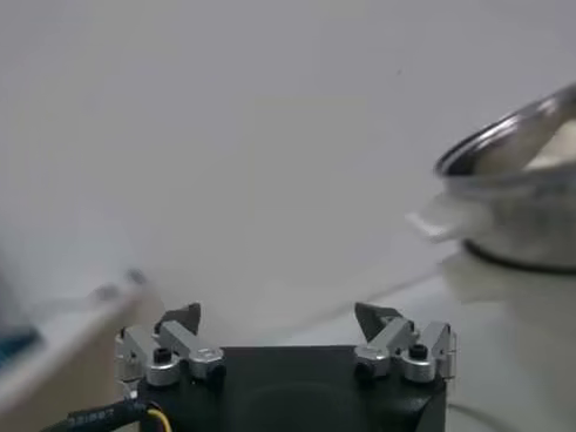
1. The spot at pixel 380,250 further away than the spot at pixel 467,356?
Yes
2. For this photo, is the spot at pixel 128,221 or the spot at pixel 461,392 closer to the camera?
spot at pixel 461,392
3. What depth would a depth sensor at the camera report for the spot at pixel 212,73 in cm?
61.9
